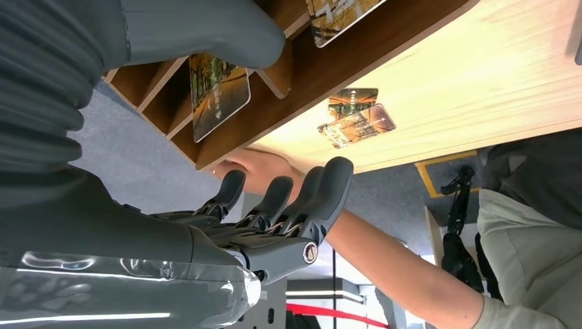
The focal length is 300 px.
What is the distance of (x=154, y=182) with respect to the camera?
223.6cm

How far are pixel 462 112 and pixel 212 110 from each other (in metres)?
0.301

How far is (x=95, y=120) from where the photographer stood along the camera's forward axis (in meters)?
1.606

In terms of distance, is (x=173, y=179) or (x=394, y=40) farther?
(x=173, y=179)

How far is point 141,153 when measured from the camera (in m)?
1.898

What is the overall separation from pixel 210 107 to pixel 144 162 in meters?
2.055

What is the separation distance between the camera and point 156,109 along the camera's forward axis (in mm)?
207

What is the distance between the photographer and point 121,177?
2.198 metres

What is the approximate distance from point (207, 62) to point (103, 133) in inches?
73.47

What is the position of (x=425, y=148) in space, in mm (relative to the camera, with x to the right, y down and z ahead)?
(186, -27, 405)

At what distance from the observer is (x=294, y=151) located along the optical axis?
42.6 centimetres

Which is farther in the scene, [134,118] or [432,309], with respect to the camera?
[134,118]

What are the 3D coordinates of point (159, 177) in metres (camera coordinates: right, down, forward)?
(-0.963, 0.070, 2.174)

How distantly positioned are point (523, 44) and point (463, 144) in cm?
16.0

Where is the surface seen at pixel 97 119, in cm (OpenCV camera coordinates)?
(-105.7, -26.8, 160.6)

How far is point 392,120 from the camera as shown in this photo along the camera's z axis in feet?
1.176

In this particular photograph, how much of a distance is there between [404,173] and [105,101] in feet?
6.010

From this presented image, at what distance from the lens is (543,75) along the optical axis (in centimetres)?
28.6

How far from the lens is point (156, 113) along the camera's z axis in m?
0.206

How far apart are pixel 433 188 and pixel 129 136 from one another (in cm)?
208.3

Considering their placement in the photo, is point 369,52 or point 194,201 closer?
point 369,52

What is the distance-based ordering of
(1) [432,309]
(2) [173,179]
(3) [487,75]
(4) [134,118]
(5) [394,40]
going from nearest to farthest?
(5) [394,40] → (3) [487,75] → (1) [432,309] → (4) [134,118] → (2) [173,179]

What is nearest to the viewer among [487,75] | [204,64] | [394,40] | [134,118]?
[394,40]
